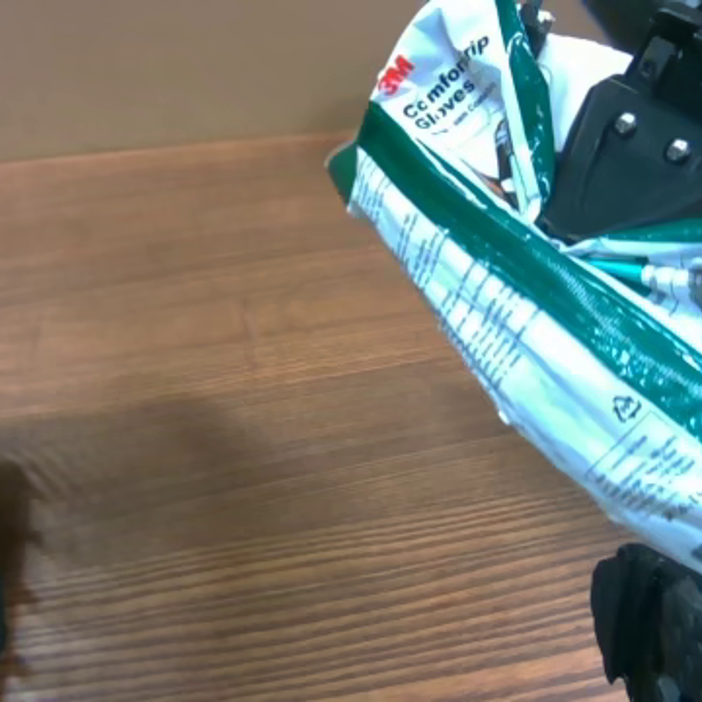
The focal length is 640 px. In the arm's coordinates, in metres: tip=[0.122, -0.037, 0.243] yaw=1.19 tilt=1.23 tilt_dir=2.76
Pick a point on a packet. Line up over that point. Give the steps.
Packet: pixel (619, 371)
Where the gripper would land: below the image
Offset right in the image: about 0.097 m
Offset up in the image: about 0.089 m
Image right, in the arm's axes = (cos(yaw), sin(yaw)) = (cos(1.19), sin(1.19)) = (0.372, 0.928)
Image up, in the arm's axes = (-sin(yaw), cos(yaw)) = (-0.928, 0.372)
Move = offset right * image right + offset up * image up = 0.097 * (0.372, 0.928) + 0.089 * (-0.928, 0.372) = (-0.047, 0.123) m
Target = tip + move = (0.122, -0.037) + (-0.047, 0.123) = (0.075, 0.086) m
Length of the move = sqrt((-0.047)^2 + 0.123^2) = 0.132 m
Already lined up (within 0.02 m)? 0.132 >= 0.02, so no
